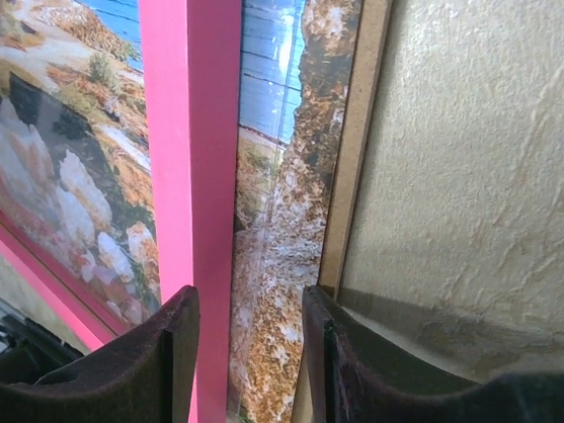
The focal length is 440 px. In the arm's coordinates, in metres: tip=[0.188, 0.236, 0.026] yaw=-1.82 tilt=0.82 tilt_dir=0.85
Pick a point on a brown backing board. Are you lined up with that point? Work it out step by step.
Brown backing board: at (341, 212)
Where the gripper would land if lowered vertically: (280, 276)
Gap right in the image ≈ 0.021 m
Gap up in the image ≈ 0.033 m
Image right, in the arm's axes = (cos(yaw), sin(yaw)) = (cos(-1.82), sin(-1.82)) = (-0.247, -0.969)
Image up, in the arm's axes = (-sin(yaw), cos(yaw)) = (0.969, -0.247)
Move = gap right * image right + gap up * image up = 0.021 * (-0.247, -0.969) + 0.033 * (0.969, -0.247) = (0.027, -0.028) m
Goal = tip + move = (0.188, 0.236) + (0.027, -0.028) = (0.215, 0.208) m
Distance to move = sqrt(0.027^2 + (-0.028)^2) = 0.039 m
Lined up (within 0.02 m)? 0.039 >= 0.02, so no
